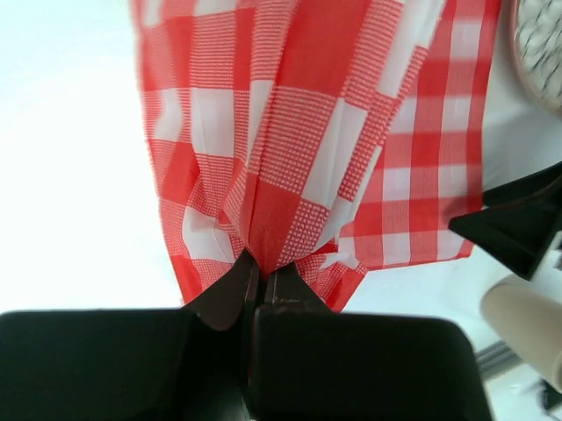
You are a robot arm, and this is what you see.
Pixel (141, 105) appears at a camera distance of 10 inches.
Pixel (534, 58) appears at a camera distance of 13 inches.
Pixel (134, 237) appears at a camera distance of 11 inches.
